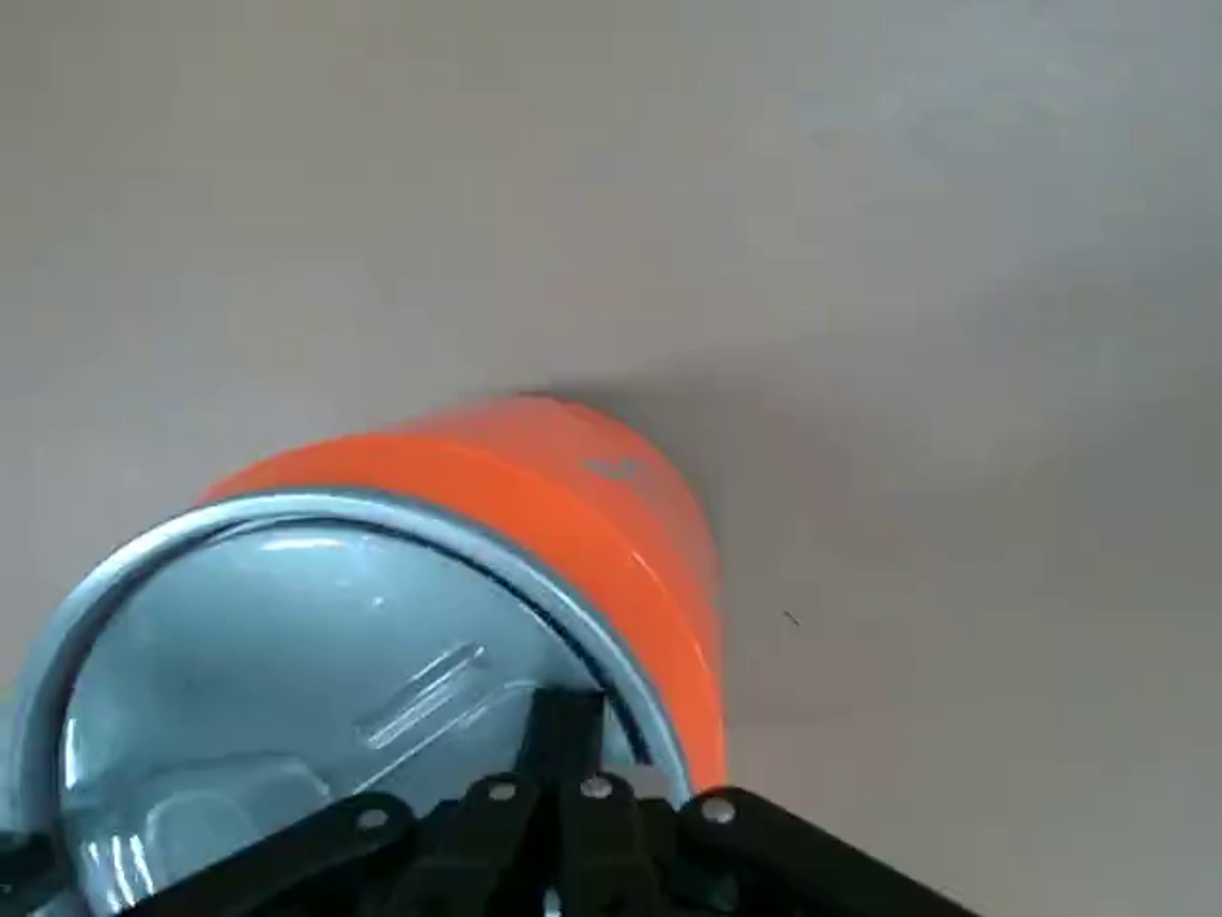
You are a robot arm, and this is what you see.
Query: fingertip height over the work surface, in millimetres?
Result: 196 millimetres
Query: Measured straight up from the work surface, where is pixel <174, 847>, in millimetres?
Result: 212 millimetres
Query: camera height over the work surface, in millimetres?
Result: 342 millimetres
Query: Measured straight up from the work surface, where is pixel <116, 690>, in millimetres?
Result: 208 millimetres
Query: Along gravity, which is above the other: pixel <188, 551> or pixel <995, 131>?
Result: pixel <188, 551>
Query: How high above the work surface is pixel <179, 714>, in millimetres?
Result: 208 millimetres
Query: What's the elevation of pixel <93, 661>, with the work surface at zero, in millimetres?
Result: 208 millimetres
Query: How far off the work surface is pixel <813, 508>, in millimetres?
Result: 0 millimetres
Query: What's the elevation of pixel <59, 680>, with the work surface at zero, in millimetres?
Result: 210 millimetres
